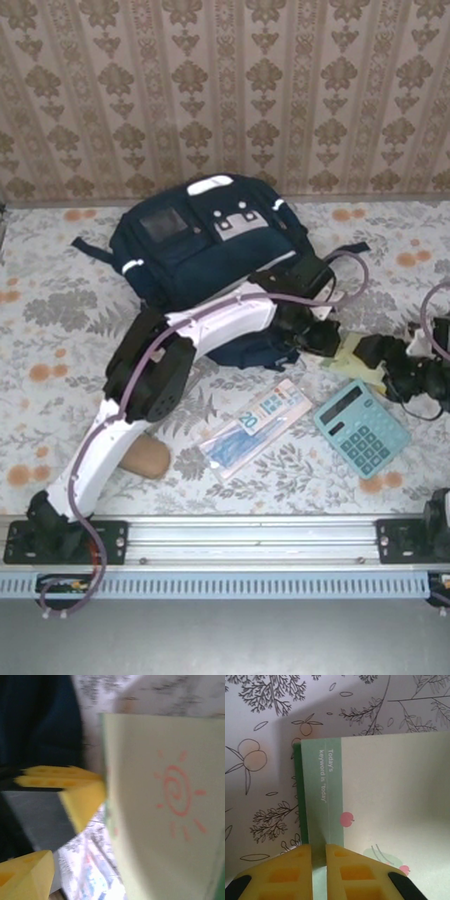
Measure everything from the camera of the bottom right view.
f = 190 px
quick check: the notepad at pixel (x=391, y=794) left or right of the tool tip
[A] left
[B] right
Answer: B
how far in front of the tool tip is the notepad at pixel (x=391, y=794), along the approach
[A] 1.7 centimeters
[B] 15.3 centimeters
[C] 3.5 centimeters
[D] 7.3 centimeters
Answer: C
